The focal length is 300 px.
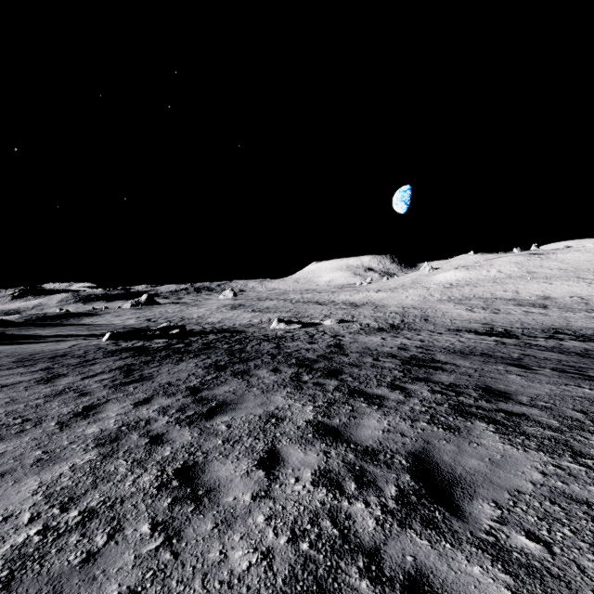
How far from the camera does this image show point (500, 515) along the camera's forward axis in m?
2.66

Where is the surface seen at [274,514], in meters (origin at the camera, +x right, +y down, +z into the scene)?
(-0.22, 2.10, 2.86)

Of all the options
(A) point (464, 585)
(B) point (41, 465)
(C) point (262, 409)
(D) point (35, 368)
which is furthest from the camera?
(D) point (35, 368)

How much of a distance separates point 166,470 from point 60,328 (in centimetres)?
4912

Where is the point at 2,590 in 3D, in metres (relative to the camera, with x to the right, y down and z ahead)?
(-2.15, 2.14, 2.17)

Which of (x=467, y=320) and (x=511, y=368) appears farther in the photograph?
(x=467, y=320)

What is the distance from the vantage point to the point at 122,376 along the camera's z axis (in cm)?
931

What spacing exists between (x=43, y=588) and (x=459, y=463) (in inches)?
159

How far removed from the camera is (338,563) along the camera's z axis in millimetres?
2271

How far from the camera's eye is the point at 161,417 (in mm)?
5664

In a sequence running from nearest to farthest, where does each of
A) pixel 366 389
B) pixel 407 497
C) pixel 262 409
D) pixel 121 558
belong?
pixel 121 558 < pixel 407 497 < pixel 262 409 < pixel 366 389

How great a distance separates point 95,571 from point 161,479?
4.10ft

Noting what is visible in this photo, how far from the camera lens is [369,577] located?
84.2 inches

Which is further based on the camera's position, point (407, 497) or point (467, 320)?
point (467, 320)

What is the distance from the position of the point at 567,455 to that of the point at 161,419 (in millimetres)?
6126

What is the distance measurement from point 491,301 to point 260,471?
164 ft

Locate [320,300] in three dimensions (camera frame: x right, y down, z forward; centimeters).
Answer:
(624, 86, 7825)

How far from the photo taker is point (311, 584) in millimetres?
2117

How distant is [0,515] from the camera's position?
2994 millimetres

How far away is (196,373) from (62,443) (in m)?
4.82

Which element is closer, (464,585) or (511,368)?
(464,585)

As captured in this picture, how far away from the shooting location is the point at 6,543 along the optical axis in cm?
262

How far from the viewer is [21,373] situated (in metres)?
10.2
